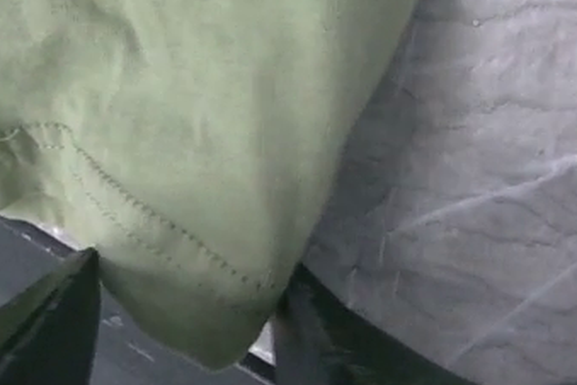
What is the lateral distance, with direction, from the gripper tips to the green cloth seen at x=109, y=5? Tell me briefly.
1.4 centimeters left, roughly.
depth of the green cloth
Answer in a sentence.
It's roughly 12.7 centimeters from the lens.
